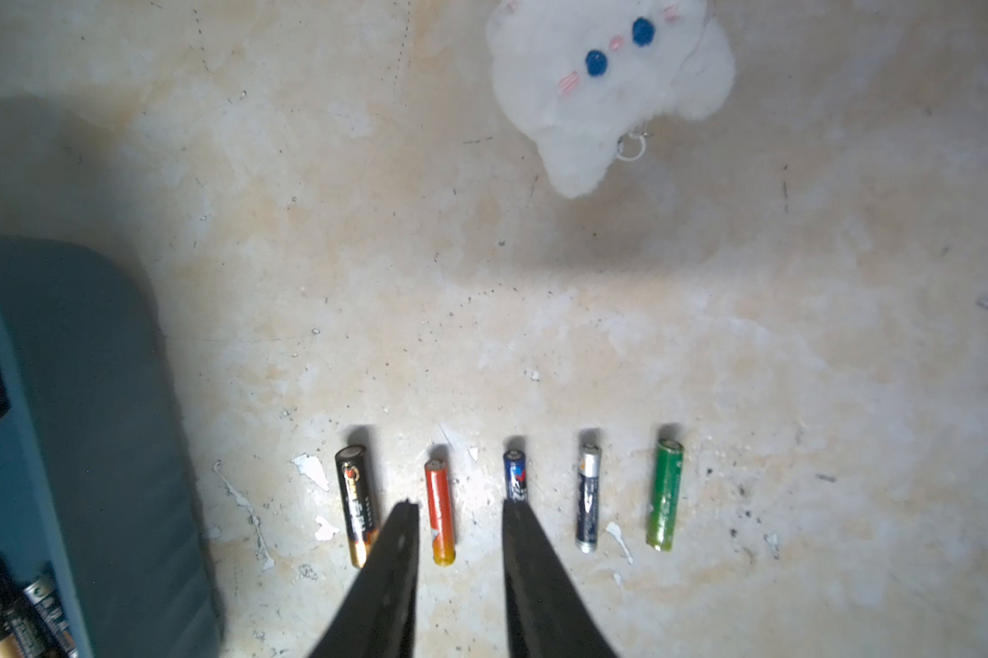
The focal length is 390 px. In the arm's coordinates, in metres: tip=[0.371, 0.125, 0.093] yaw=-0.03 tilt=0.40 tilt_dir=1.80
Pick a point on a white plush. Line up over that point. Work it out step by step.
White plush: pixel (573, 4)
Spot straight below the gripper: (472, 410)
Error right in the image ≈ 0.030 m
Error up in the image ≈ 0.133 m
Image right, in the arm's axes = (cos(yaw), sin(yaw)) = (cos(-0.03), sin(-0.03)) = (1.000, -0.030)
Image up, in the arm's axes = (-sin(yaw), cos(yaw)) = (0.030, 1.000)
Move = error right · image right + error up · image up = 0.030 · (1.000, -0.030) + 0.133 · (0.030, 1.000) = (0.034, 0.132) m
Target = tip + move = (0.371, 0.125) + (0.034, 0.132) = (0.405, 0.257) m
Length of the move = √(0.034² + 0.132²) = 0.136 m
Already lined up (within 0.02 m)? 0.136 ≥ 0.02, so no
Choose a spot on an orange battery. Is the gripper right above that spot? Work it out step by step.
Orange battery: pixel (437, 475)
Spot straight below the gripper: (472, 410)
Error right in the image ≈ -0.015 m
Error up in the image ≈ -0.024 m
Image right, in the arm's axes = (cos(yaw), sin(yaw)) = (cos(-0.03), sin(-0.03)) = (1.000, -0.030)
Image up, in the arm's axes = (-sin(yaw), cos(yaw)) = (0.030, 1.000)
Move = error right · image right + error up · image up = -0.015 · (1.000, -0.030) + (-0.024) · (0.030, 1.000) = (-0.016, -0.024) m
Target = tip + move = (0.371, 0.125) + (-0.016, -0.024) = (0.355, 0.101) m
Length of the move = √((-0.016)² + (-0.024)²) = 0.029 m
Lined up (within 0.02 m)? 0.029 ≥ 0.02, so no
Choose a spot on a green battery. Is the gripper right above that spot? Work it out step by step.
Green battery: pixel (670, 450)
Spot straight below the gripper: (472, 410)
Error right in the image ≈ 0.080 m
Error up in the image ≈ -0.011 m
Image right, in the arm's axes = (cos(yaw), sin(yaw)) = (cos(-0.03), sin(-0.03)) = (1.000, -0.030)
Image up, in the arm's axes = (-sin(yaw), cos(yaw)) = (0.030, 1.000)
Move = error right · image right + error up · image up = 0.080 · (1.000, -0.030) + (-0.011) · (0.030, 1.000) = (0.080, -0.013) m
Target = tip + move = (0.371, 0.125) + (0.080, -0.013) = (0.451, 0.112) m
Length of the move = √(0.080² + (-0.013)²) = 0.081 m
Lined up (within 0.02 m)? 0.081 ≥ 0.02, so no
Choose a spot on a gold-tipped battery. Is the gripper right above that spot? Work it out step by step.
Gold-tipped battery: pixel (356, 487)
Spot straight below the gripper: (472, 410)
Error right in the image ≈ -0.050 m
Error up in the image ≈ -0.030 m
Image right, in the arm's axes = (cos(yaw), sin(yaw)) = (cos(-0.03), sin(-0.03)) = (1.000, -0.030)
Image up, in the arm's axes = (-sin(yaw), cos(yaw)) = (0.030, 1.000)
Move = error right · image right + error up · image up = -0.050 · (1.000, -0.030) + (-0.030) · (0.030, 1.000) = (-0.051, -0.028) m
Target = tip + move = (0.371, 0.125) + (-0.051, -0.028) = (0.320, 0.097) m
Length of the move = √((-0.051)² + (-0.028)²) = 0.058 m
Lined up (within 0.02 m)? 0.058 ≥ 0.02, so no
